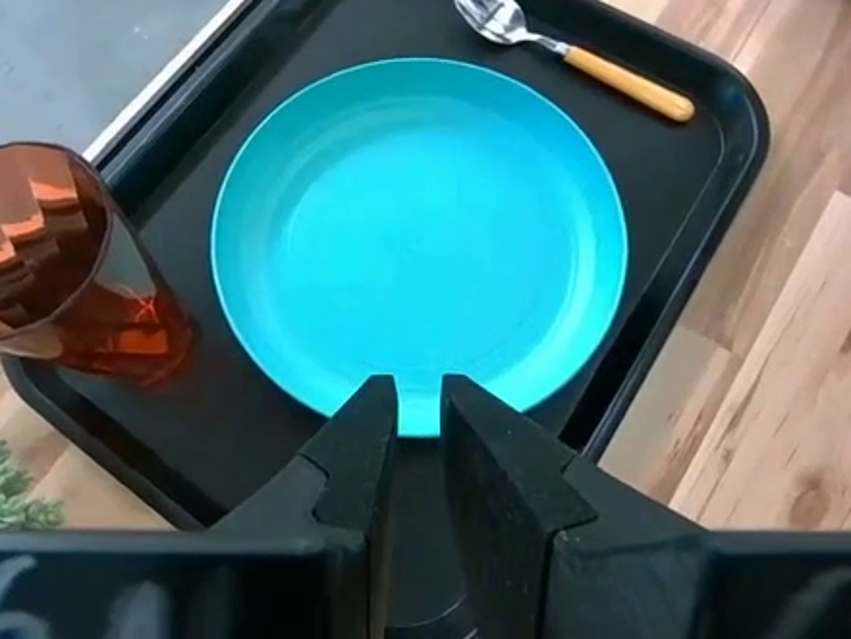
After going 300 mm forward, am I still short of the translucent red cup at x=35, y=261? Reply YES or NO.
NO

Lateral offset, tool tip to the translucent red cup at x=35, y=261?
left: 6.9 in

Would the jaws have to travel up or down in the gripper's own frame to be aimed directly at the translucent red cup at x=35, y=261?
down

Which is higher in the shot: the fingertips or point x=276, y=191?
point x=276, y=191

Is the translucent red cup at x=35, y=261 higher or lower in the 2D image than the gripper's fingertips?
higher

